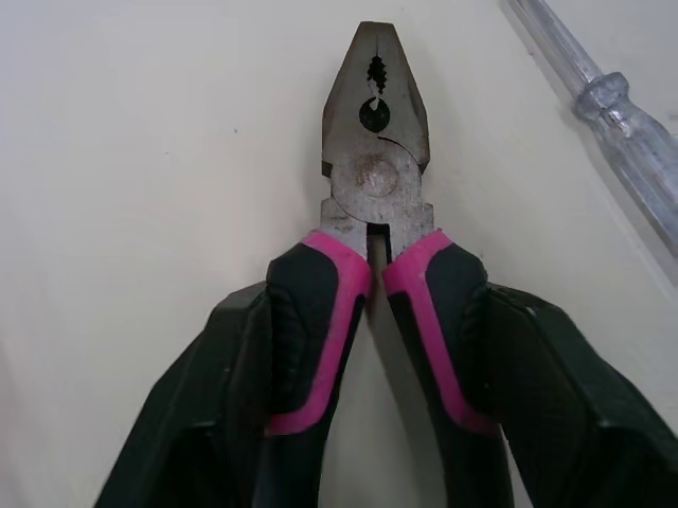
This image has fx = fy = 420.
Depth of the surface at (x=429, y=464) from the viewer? Approximately 90 mm.
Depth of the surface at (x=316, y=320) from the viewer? Approximately 88 mm.
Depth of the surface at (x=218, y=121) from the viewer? Approximately 108 mm.
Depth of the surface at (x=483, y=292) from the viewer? Approximately 81 mm.
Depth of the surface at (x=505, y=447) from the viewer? Approximately 84 mm.
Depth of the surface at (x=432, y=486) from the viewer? Approximately 89 mm.
